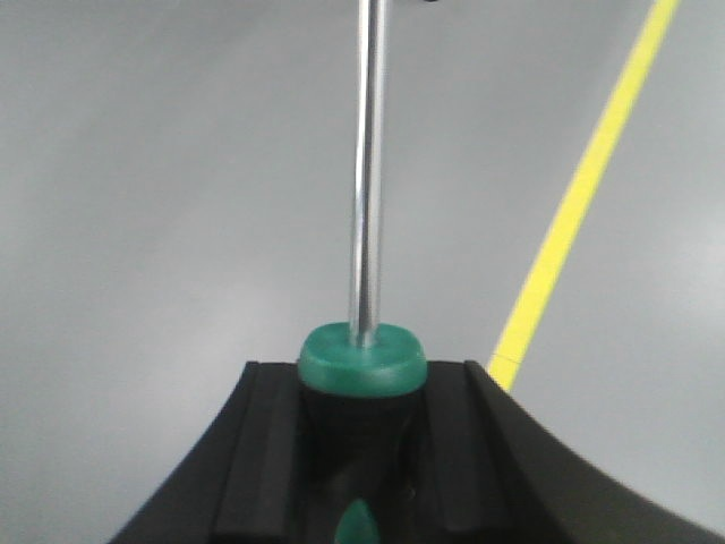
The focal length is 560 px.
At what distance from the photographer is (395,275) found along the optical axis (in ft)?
4.459

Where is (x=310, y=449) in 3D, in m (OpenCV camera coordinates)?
(-0.009, 0.035, 0.100)

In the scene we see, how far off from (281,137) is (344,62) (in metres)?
0.340

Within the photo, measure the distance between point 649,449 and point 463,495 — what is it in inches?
47.34

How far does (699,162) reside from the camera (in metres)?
1.418

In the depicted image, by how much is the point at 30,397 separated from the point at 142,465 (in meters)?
0.443

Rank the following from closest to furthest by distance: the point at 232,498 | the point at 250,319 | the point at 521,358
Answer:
the point at 232,498, the point at 521,358, the point at 250,319

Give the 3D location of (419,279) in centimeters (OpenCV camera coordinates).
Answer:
(14.2, 6.0, 134.6)

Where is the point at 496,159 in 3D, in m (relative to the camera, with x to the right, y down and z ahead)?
(0.361, -0.253, 1.496)

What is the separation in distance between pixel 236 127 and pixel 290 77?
243 millimetres

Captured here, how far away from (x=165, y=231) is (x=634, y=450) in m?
1.215

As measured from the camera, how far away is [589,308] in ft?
4.116

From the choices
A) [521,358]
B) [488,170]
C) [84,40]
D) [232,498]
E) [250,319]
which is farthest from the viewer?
[84,40]

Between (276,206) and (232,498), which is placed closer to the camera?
(232,498)

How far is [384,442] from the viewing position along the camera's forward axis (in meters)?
0.104

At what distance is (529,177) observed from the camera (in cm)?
145.5

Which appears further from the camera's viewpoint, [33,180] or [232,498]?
[33,180]

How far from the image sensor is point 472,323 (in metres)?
1.273

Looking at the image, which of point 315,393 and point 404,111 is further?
point 404,111

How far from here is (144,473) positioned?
1.003 metres

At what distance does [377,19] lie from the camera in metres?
0.105

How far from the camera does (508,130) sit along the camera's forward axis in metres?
1.541

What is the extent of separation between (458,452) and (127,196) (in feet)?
5.448
